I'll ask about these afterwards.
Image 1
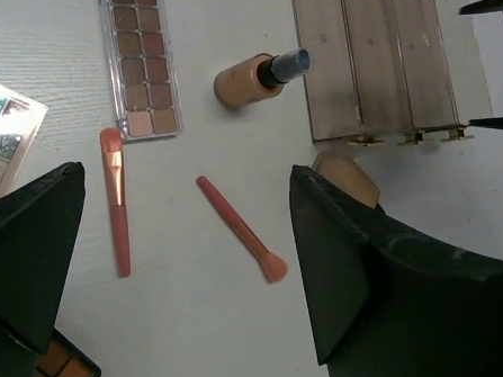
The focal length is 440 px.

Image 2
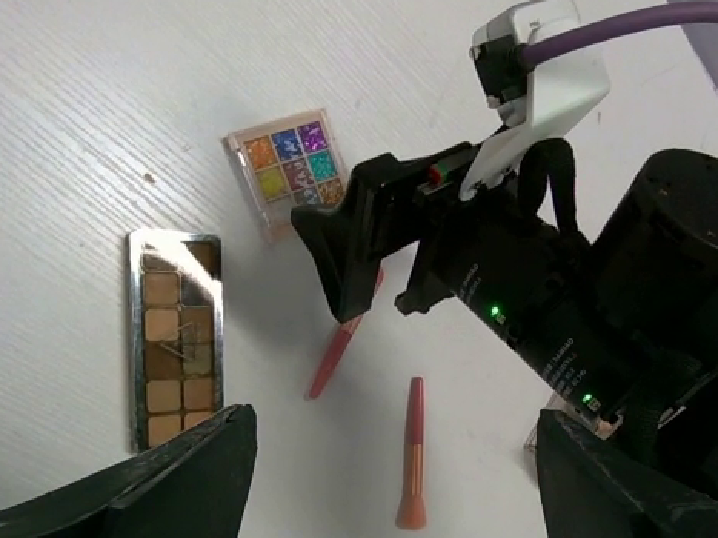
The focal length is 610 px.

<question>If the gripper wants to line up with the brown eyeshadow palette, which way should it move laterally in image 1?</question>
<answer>Left.</answer>
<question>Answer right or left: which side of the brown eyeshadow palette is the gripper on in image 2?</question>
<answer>Right.</answer>
